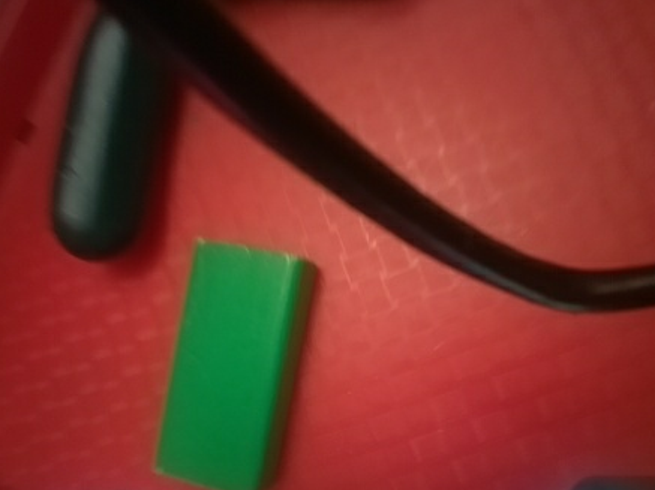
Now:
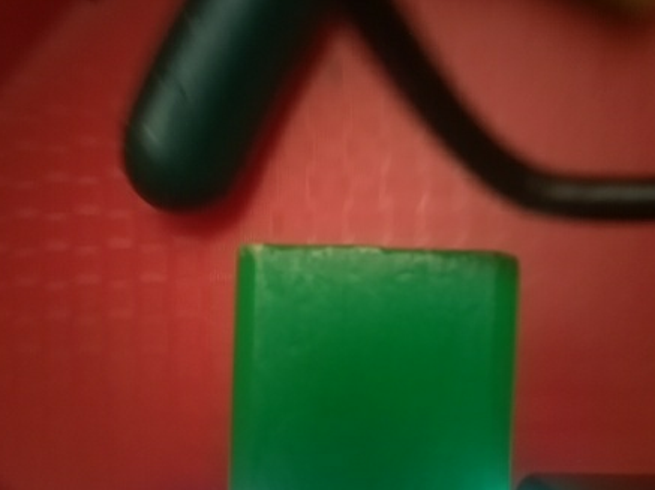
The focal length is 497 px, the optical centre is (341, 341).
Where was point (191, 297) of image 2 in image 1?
[147, 325]
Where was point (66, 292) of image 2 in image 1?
[63, 354]
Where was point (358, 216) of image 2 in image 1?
[246, 217]
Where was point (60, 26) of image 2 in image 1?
[7, 166]
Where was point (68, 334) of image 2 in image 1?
[73, 386]
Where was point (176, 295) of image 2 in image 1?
[137, 328]
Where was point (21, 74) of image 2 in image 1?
out of view
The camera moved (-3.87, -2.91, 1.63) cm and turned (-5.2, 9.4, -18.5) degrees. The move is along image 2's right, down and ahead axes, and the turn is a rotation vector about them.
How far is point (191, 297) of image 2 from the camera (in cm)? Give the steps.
Match in image 1: (147, 325)
Lens distortion: small
Corrected for the turn = (147, 325) rotated by (5.2, -9.4, 18.5) degrees = (68, 196)
Disparity in x = 68 - 191 = -123 px
Pixels from centre = 68 - 341 = -273 px
Depth = (focal length * move right - pixels from centre * move ahead) / disparity = (497 * (-3.87) - (-273) * 1.63) / (-123) = (-1923.39 - (-444.99)) / (-123) = -1478.4 / (-123) = 12.0 cm
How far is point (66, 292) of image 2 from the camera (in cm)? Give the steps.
Match in image 1: (63, 354)
Lens distortion: too large to triangulate
Depth by eye: about 12.1 cm
